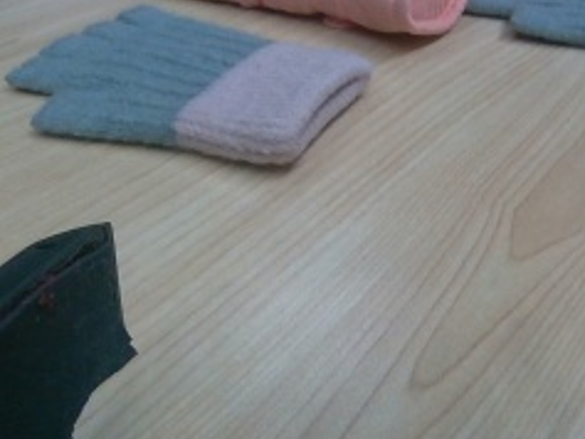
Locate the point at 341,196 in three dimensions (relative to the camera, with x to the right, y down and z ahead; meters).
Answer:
(0.018, -0.008, 0.193)

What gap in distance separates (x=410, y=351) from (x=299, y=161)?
0.093m

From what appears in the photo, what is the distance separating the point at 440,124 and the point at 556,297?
0.097 meters

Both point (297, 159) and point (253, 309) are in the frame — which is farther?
point (297, 159)

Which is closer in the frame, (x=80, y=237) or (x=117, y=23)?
(x=80, y=237)

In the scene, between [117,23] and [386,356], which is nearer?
[386,356]

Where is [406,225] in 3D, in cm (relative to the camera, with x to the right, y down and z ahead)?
(3.9, 0.2, 18.0)

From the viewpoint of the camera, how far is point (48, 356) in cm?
7.4

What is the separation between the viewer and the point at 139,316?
15.6 centimetres

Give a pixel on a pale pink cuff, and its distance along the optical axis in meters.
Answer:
[270,104], 0.208 meters

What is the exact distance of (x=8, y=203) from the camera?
0.197m

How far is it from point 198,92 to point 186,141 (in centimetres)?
2.9

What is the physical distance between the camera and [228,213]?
18.8 cm

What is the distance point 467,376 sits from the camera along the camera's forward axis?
0.448ft

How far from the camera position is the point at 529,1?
30.0 centimetres

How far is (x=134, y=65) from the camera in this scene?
253 millimetres

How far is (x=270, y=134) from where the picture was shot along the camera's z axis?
0.646 feet

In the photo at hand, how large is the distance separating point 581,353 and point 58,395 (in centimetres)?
12.8
